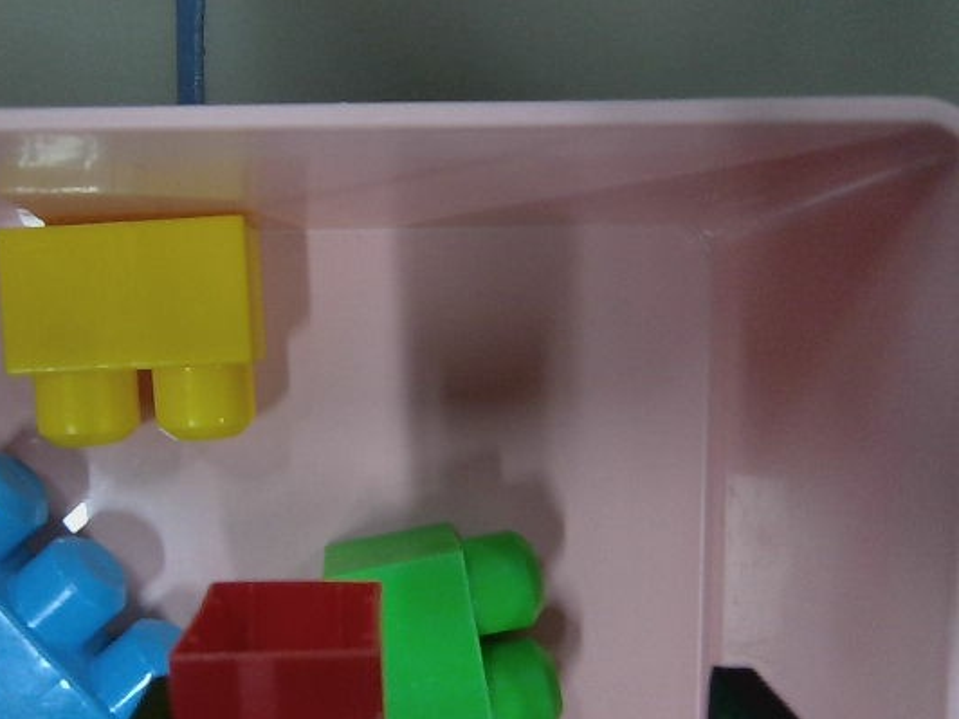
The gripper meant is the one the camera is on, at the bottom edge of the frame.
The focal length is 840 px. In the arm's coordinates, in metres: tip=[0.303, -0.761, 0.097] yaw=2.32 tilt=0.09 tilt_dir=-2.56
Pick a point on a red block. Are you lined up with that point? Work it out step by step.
Red block: at (276, 667)
Spot straight below the gripper: (428, 602)
Offset right in the picture ≈ -0.029 m
Offset up in the picture ≈ 0.016 m (measured in the arm's xy plane; from this camera angle, the point appears below the landing spot)
Picture right, in the arm's axes = (cos(yaw), sin(yaw)) = (cos(2.32), sin(2.32)) = (-0.681, 0.732)
Picture up, in the arm's axes = (-sin(yaw), cos(yaw)) = (-0.732, -0.681)
Move = offset right × picture right + offset up × picture up = -0.029 × (-0.681, 0.732) + 0.016 × (-0.732, -0.681) = (0.008, -0.032) m
Target = tip + move = (0.303, -0.761) + (0.008, -0.032) = (0.311, -0.793) m
Distance to move = √(0.008² + (-0.032)²) = 0.033 m
Lined up (within 0.02 m)? 0.033 ≥ 0.02, so no
